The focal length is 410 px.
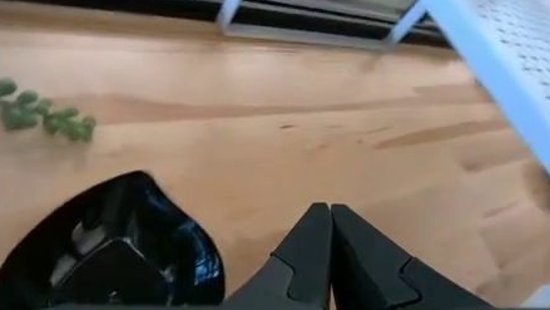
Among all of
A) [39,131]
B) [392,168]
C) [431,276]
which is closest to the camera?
[431,276]

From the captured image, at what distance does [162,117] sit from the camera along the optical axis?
0.26 metres

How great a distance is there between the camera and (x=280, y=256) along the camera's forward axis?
0.239ft

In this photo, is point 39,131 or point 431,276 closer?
point 431,276

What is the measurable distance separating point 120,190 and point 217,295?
0.07 metres

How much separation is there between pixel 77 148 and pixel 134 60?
79mm

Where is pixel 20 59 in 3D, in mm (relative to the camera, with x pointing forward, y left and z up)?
(232, 141, 53)

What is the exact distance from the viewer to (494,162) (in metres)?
0.44

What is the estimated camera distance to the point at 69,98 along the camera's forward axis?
23.2cm

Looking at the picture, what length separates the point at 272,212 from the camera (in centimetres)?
25.6

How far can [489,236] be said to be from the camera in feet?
1.18

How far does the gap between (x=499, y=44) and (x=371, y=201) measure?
163 mm

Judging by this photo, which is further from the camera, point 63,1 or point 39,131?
point 63,1

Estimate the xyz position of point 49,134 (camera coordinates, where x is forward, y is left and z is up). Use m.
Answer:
(0.215, 0.116, 0.010)

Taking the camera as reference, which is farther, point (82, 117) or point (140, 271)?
point (82, 117)

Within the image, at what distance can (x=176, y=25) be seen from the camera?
1.014 ft

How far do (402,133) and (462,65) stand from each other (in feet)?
0.81

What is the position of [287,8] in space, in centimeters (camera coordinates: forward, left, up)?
(37.7, -1.2, 13.6)

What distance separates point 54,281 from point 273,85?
0.21 m

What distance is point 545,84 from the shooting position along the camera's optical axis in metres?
0.17

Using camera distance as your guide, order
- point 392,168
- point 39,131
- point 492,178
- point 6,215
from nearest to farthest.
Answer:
point 6,215 < point 39,131 < point 392,168 < point 492,178

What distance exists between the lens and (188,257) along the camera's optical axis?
0.624 ft

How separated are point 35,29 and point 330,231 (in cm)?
24.0
